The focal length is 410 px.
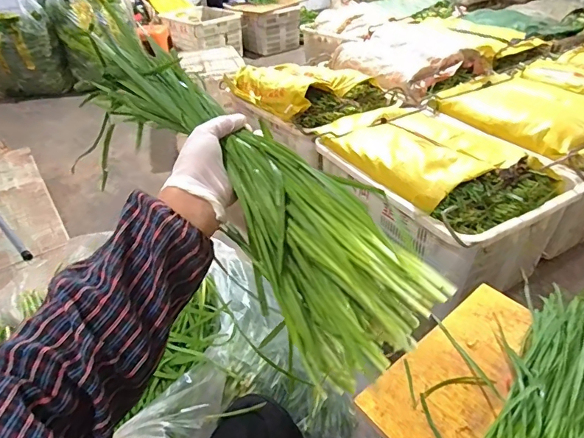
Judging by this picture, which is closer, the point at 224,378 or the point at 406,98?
the point at 224,378

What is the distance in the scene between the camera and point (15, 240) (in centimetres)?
134.7

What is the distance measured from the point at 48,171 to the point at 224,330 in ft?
6.131

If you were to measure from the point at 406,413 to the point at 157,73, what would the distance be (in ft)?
1.829

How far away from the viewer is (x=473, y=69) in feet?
6.118

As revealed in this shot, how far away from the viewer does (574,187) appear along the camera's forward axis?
112.1 cm

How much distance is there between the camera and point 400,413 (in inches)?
23.77

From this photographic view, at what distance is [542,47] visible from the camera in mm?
2042

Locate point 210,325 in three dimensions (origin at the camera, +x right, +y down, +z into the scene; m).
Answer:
(-0.139, 0.180, 0.702)

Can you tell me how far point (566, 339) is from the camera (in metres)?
0.667

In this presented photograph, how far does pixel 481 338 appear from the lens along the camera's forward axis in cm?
70.2

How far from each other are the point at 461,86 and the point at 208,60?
1.370 m

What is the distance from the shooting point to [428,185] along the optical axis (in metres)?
1.045

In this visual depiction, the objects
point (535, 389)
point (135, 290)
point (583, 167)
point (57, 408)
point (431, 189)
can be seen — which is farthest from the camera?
point (583, 167)

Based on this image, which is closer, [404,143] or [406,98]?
[404,143]

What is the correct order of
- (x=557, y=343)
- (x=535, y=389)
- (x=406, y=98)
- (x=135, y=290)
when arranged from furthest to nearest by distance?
(x=406, y=98) → (x=557, y=343) → (x=535, y=389) → (x=135, y=290)

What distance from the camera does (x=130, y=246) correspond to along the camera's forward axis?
0.341 m

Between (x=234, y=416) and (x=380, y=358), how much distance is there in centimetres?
30.6

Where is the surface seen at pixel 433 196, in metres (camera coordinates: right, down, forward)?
(0.348, -0.058, 1.023)

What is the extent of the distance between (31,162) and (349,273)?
1.884 metres

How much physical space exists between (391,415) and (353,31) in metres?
2.558

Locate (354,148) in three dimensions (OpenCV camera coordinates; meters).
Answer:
(0.190, -0.216, 1.253)

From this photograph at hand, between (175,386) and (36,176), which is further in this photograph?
(36,176)
